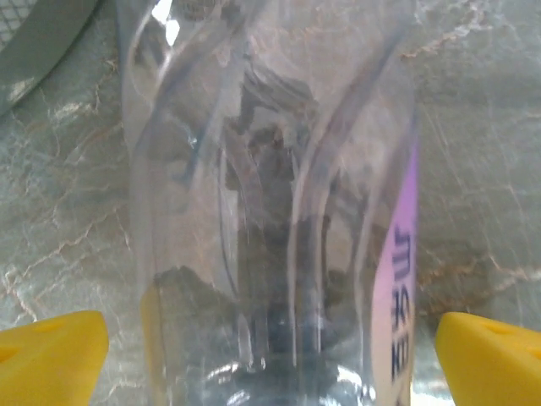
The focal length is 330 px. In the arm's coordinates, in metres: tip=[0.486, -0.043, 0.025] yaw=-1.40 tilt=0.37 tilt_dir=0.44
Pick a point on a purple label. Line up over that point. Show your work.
Purple label: at (399, 288)
Spot straight below the gripper: (274, 309)
Gap right in the picture ≈ 0.037 m
Gap up in the picture ≈ 0.009 m
Picture right, in the arm's axes = (cos(yaw), sin(yaw)) = (cos(-1.40), sin(-1.40)) = (0.170, -0.985)
Picture up, in the arm's axes = (-sin(yaw), cos(yaw)) = (0.985, 0.170)
Move = gap right * picture right + gap up * picture up = 0.037 * (0.170, -0.985) + 0.009 * (0.985, 0.170) = (0.015, -0.035) m
Target = tip + move = (0.486, -0.043) + (0.015, -0.035) = (0.501, -0.078) m
Distance to move = sqrt(0.015^2 + (-0.035)^2) = 0.038 m
Lined up to begin with (within 0.02 m)? 0.038 >= 0.02, so no
